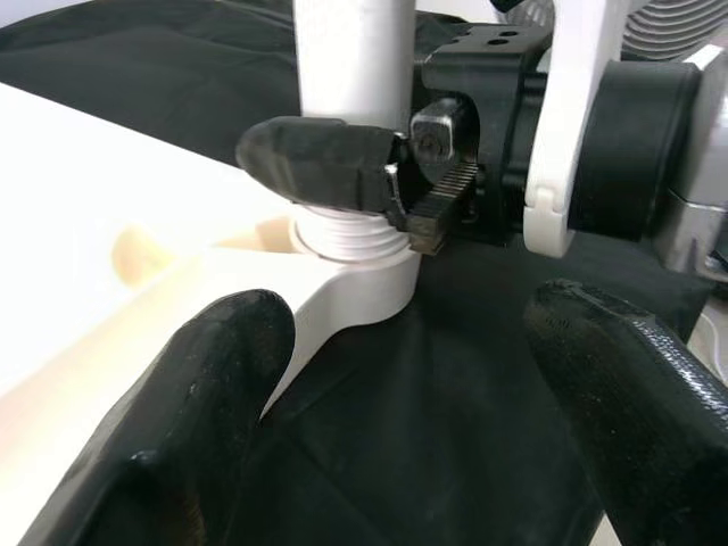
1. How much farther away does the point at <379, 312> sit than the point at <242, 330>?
12.9 centimeters
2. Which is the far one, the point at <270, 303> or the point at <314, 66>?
The point at <314, 66>
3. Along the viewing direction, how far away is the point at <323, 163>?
13.8 centimeters
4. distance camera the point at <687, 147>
10.5 centimeters
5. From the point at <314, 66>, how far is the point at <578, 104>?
8.8 centimeters
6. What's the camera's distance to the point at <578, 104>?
10.6 centimeters
